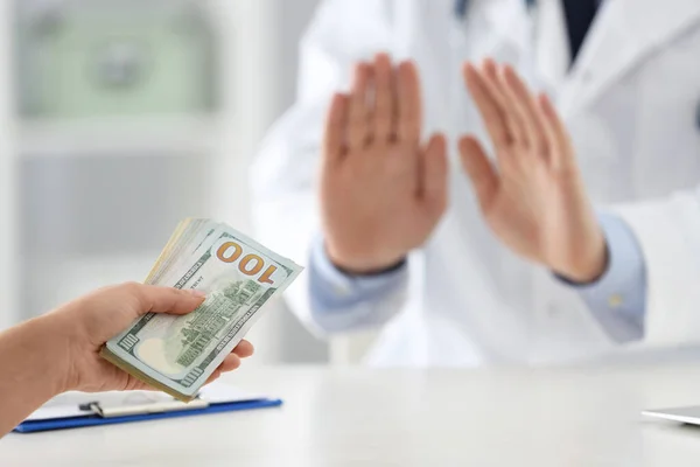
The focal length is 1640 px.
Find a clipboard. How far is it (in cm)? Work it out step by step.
Location: (135, 408)
Edge pixels: (14, 429), (280, 401)
Size in pixels = sqrt((280 - 14)^2 + (429 - 401)^2) = 267 px
Physical size: about 22.4 cm
Distance = focal length * physical size / size in pixels = 1640 * 22.4 / 267 = 137.6 cm
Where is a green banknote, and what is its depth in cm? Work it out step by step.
Location: (211, 321)
Edge pixels: (139, 377), (263, 246)
Size in pixels = sqrt((263 - 139)^2 + (377 - 246)^2) = 180 px
Physical size: about 13.7 cm
Distance = focal length * physical size / size in pixels = 1640 * 13.7 / 180 = 124.8 cm
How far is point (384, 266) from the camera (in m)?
1.907
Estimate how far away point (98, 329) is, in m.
1.214
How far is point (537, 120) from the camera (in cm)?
178.0
